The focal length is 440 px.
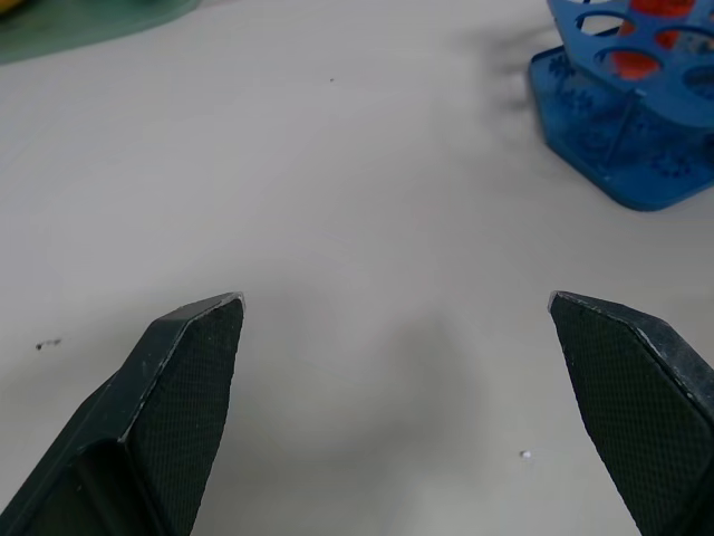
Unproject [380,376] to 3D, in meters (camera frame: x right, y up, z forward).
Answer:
(0.008, -0.035, 0.144)

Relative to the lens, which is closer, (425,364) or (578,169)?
(425,364)

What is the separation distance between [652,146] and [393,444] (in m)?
0.19

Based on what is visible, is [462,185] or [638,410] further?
[462,185]

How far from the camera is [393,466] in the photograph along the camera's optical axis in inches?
4.86

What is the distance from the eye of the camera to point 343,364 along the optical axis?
14.7 centimetres

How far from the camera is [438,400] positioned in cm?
13.7

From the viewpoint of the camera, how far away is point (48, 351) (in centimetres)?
16.4

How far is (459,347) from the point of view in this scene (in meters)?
0.15

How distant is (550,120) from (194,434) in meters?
0.23

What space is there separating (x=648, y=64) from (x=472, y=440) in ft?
0.60

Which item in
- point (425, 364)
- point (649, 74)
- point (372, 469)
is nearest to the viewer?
point (372, 469)

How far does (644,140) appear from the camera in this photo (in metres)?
0.21

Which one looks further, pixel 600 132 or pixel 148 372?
pixel 600 132

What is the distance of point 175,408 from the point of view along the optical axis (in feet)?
0.22

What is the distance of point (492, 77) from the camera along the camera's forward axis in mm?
262

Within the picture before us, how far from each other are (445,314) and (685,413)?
0.325 feet

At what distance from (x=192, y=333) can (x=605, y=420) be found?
7.6 cm

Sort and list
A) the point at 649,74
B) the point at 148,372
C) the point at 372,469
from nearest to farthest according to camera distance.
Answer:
the point at 148,372 → the point at 372,469 → the point at 649,74

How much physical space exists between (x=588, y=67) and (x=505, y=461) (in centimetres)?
16.7

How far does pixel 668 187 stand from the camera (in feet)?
0.64

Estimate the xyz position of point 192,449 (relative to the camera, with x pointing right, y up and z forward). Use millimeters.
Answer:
(-26, -29, 71)

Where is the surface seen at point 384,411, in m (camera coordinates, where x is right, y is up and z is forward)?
(0.009, -0.044, 0.136)
